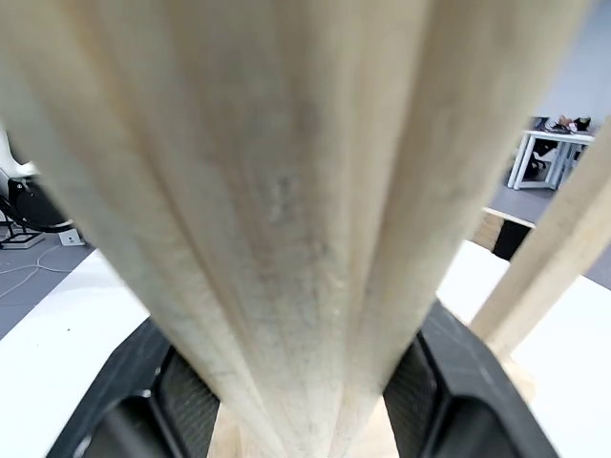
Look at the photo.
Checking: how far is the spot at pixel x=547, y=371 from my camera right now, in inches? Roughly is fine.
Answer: 10 inches
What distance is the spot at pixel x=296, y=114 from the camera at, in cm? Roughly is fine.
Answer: 3 centimeters
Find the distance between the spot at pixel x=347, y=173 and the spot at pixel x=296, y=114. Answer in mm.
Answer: 9 millimeters
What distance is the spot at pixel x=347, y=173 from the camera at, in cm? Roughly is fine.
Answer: 4 centimeters
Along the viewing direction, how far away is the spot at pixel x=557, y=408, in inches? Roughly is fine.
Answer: 9 inches
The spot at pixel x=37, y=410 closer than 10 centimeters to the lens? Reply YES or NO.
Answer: NO
